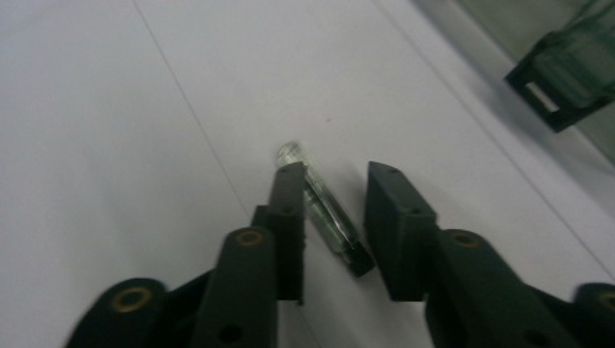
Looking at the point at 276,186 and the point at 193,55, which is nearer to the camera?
the point at 276,186

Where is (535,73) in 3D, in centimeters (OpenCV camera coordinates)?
(7.5, -3.3, 10.2)

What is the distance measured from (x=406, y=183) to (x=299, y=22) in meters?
0.093

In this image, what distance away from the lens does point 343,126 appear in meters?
0.124

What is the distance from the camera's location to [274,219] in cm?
7.2

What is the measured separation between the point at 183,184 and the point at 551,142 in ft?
0.456

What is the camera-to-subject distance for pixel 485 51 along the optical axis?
12.6 centimetres

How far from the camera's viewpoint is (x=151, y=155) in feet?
0.423

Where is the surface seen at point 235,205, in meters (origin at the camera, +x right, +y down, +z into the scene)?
(-0.027, 0.012, 0.120)

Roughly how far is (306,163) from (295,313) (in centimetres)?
5.4

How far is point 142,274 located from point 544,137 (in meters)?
0.156

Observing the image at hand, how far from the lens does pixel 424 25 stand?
132mm

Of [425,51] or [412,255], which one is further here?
[425,51]

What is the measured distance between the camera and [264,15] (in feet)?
0.464

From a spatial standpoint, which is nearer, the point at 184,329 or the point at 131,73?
the point at 184,329

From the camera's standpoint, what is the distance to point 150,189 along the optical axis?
12.5cm

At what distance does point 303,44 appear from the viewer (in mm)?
135
